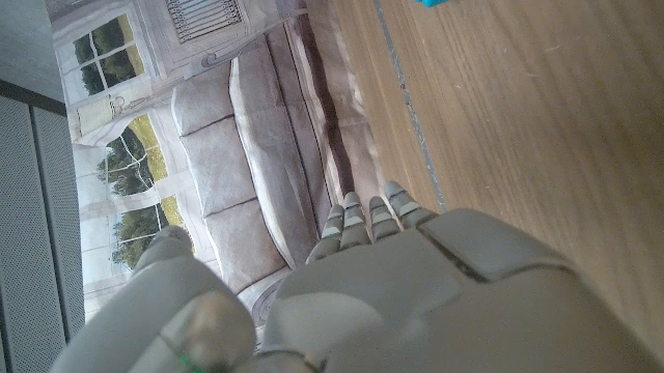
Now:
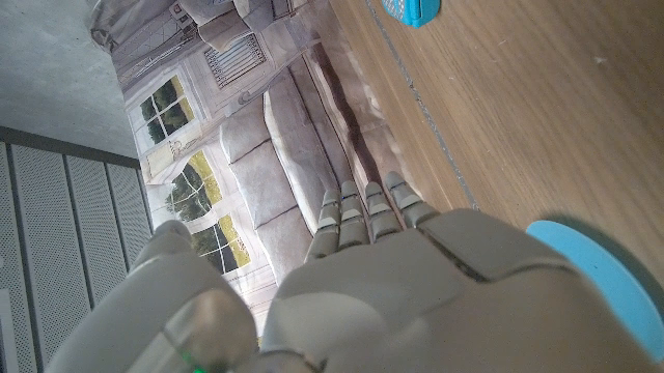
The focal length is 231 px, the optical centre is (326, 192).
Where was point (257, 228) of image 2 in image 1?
[207, 217]
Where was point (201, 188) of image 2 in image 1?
[144, 159]
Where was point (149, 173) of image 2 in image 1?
[79, 130]
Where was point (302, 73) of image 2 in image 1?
[281, 44]
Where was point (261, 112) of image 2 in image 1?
[227, 81]
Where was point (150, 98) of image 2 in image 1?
[88, 37]
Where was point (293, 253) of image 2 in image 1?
[245, 251]
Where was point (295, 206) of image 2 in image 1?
[253, 198]
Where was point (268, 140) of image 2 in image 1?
[230, 116]
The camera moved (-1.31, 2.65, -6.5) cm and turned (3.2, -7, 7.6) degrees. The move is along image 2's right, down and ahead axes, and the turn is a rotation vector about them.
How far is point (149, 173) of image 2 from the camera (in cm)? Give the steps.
Match in image 1: (79, 130)
Lens distortion: small
Without the rotation = (79, 130) rotated by (-3.2, 7, -7.6) degrees = (130, 177)
Shift in x = 130 − 149 = -19 px
Pixels from centre = 130 − 326 = -196 px
Depth = (focal length × move right − pixels from centre × move ahead) / shift = (231 × (-1.31) − (-196) × (-6.5)) / (-19) = (-302.61 − 1274) / (-19) = -1576.61 / (-19) = 83.0 cm
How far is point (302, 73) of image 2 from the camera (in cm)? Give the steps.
Match in image 1: (281, 44)
Lens distortion: small, but non-square pixels can throw off triangulation
Depth by eye ≈ 65.9 cm
